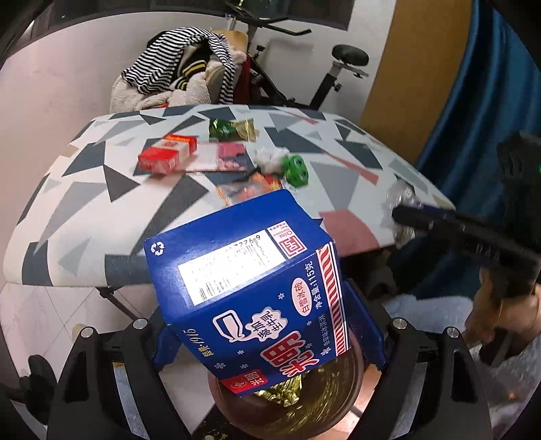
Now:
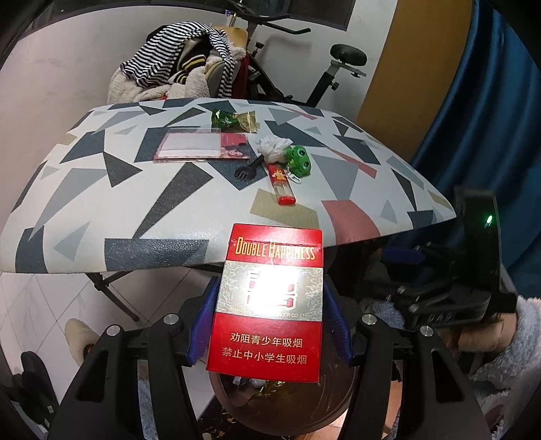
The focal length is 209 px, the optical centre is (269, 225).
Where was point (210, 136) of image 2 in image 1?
[207, 147]
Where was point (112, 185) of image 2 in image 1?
[112, 200]
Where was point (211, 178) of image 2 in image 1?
[207, 191]
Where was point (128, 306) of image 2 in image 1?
[134, 311]
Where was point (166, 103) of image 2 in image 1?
[167, 111]
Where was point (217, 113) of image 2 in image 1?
[215, 123]
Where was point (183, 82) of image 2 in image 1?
[184, 88]
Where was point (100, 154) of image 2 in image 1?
[101, 167]
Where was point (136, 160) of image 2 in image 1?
[135, 173]
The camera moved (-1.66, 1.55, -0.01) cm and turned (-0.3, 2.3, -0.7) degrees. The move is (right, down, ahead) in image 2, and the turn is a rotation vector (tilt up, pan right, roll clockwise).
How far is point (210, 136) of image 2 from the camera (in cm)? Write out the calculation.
Same point in image 1: (207, 147)
Lens distortion: too large to triangulate
Estimated depth ≈ 34.8 cm
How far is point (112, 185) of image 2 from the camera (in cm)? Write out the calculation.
Same point in image 1: (112, 200)
Lens distortion: too large to triangulate
Estimated depth ≈ 22.8 cm
